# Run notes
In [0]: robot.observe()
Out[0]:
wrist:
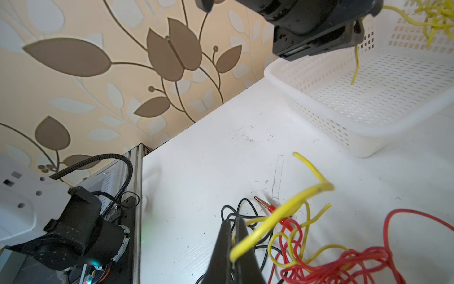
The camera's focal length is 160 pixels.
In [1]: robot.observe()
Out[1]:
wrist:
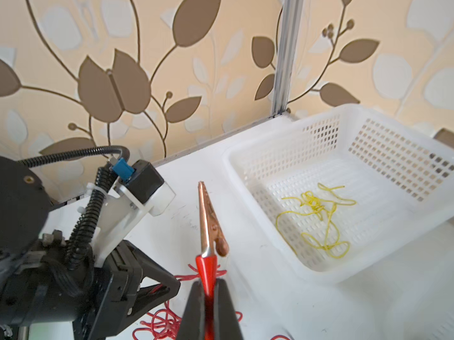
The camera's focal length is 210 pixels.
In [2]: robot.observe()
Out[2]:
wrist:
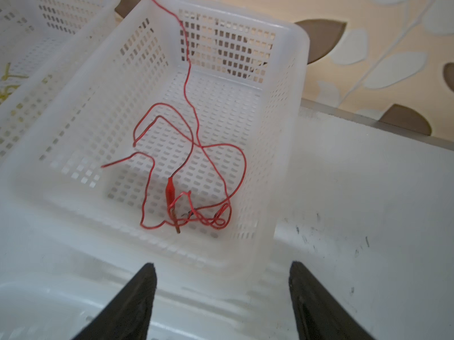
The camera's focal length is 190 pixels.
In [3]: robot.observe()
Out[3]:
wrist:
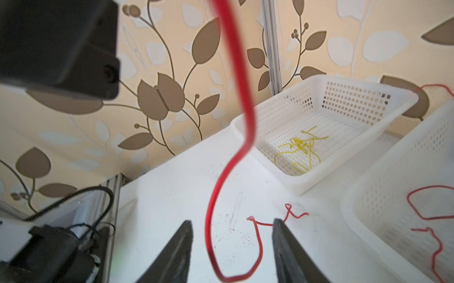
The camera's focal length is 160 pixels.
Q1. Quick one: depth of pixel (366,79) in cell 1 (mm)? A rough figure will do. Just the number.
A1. 490

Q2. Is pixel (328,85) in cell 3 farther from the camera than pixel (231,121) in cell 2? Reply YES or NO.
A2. YES.

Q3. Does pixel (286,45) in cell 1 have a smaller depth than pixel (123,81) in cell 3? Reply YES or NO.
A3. NO.

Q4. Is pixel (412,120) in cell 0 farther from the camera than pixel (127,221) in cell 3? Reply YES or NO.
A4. NO.

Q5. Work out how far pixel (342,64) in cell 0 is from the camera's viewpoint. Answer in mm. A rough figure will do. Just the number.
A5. 395

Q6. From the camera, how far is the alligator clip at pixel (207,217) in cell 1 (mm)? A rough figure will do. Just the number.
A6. 102

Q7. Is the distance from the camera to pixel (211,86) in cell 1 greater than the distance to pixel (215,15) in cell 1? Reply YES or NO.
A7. YES.

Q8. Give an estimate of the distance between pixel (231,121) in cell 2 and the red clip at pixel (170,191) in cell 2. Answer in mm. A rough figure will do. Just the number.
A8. 151

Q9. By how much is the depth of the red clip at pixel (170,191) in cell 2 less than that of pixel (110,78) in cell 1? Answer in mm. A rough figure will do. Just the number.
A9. 167

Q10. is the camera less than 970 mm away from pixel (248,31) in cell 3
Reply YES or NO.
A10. YES.

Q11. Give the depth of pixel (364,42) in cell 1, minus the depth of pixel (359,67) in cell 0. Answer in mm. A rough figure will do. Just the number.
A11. 80

